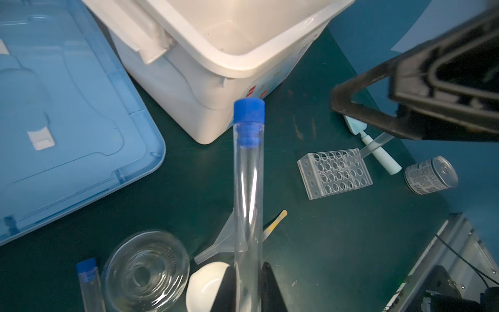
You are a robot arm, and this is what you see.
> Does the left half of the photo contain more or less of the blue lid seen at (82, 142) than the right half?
more
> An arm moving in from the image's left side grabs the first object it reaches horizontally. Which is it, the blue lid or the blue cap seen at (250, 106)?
the blue lid
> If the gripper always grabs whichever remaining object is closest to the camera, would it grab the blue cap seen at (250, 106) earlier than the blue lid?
yes
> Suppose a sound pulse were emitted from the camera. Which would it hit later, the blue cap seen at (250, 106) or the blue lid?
the blue lid
